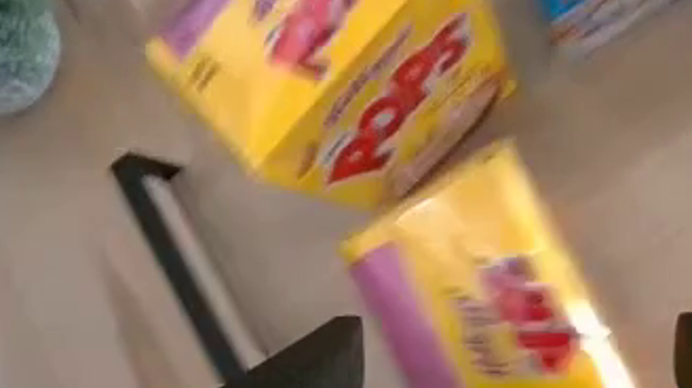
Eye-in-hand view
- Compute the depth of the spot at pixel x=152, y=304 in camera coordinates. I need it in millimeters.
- approximately 484 millimeters
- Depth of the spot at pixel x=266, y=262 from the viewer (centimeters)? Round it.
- approximately 29 centimeters
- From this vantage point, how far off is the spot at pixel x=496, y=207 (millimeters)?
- approximately 137 millimeters
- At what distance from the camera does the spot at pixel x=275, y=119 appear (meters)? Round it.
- approximately 0.16 meters
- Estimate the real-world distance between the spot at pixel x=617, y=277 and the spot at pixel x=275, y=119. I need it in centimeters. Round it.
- approximately 15 centimeters
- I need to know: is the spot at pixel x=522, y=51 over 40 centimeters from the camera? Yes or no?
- no
